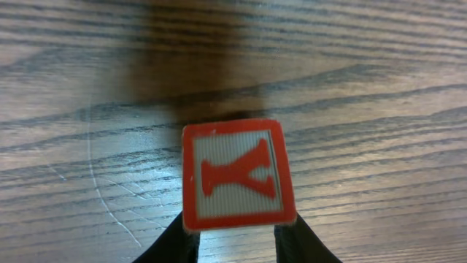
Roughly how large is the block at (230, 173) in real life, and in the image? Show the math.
Physical size ≈ 3.1 cm
Edge pixels: (183, 178), (288, 169)
Apparent size = √((288 − 183)² + (178 − 169)²) = 105 px
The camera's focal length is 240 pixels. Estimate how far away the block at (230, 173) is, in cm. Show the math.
Depth = focal length × physical size ÷ apparent size = 240 × 3.1 ÷ 105 = 7.1 cm
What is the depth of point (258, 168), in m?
0.069
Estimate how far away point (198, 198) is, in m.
0.064
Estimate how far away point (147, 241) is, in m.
0.120
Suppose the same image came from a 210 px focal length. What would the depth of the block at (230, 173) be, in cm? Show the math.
Depth = focal length × physical size ÷ apparent size = 210 × 3.1 ÷ 105 = 6.2 cm
